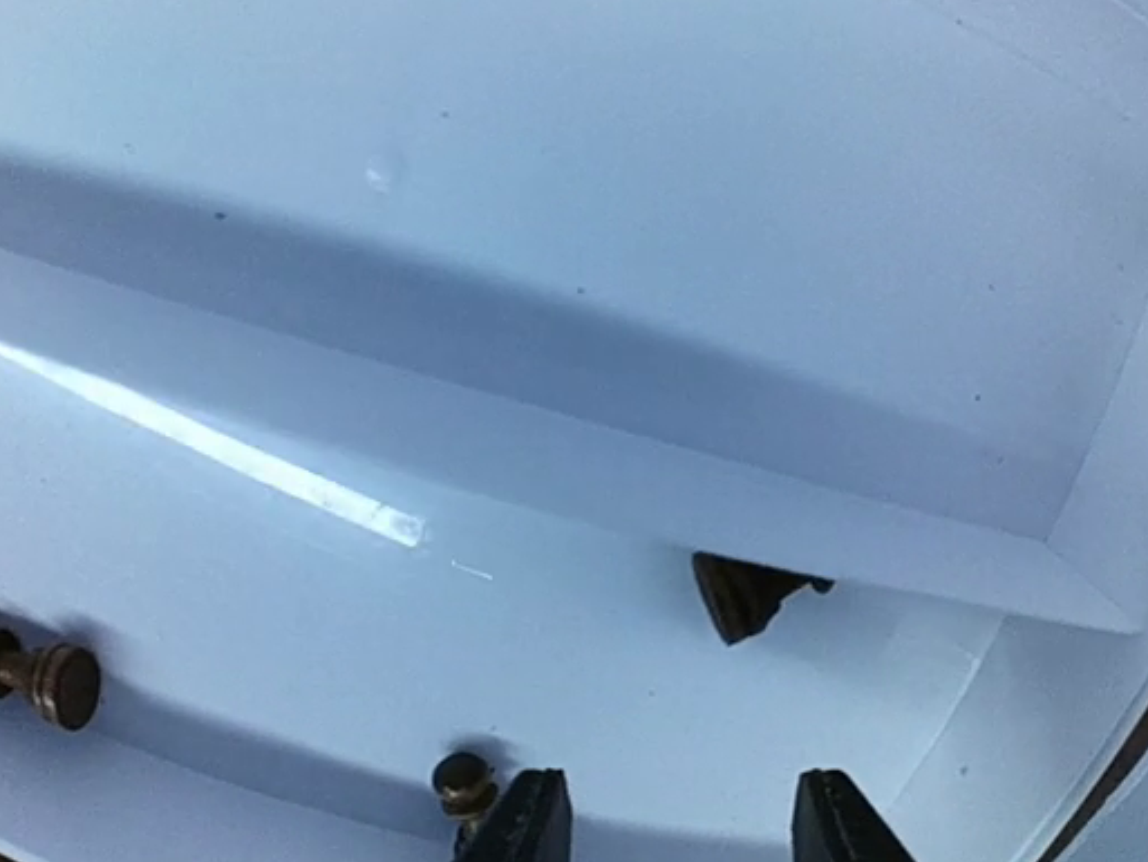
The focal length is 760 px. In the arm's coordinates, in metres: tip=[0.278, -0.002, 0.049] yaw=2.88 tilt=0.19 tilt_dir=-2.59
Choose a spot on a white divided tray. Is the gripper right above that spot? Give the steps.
White divided tray: pixel (446, 251)
Where the gripper would land: (652, 657)
Gap right in the picture ≈ -0.027 m
Gap up in the picture ≈ 0.071 m
Picture right, in the arm's axes = (cos(yaw), sin(yaw)) = (cos(2.88), sin(2.88)) = (-0.966, 0.259)
Picture up, in the arm's axes = (-sin(yaw), cos(yaw)) = (-0.259, -0.966)
Move = gap right * picture right + gap up * picture up = -0.027 * (-0.966, 0.259) + 0.071 * (-0.259, -0.966) = (0.008, -0.076) m
Goal = tip + move = (0.278, -0.002) + (0.008, -0.076) = (0.286, -0.078) m
Distance to move = sqrt(0.008^2 + (-0.076)^2) = 0.076 m
Lined up (within 0.02 m)? 0.076 >= 0.02, so no
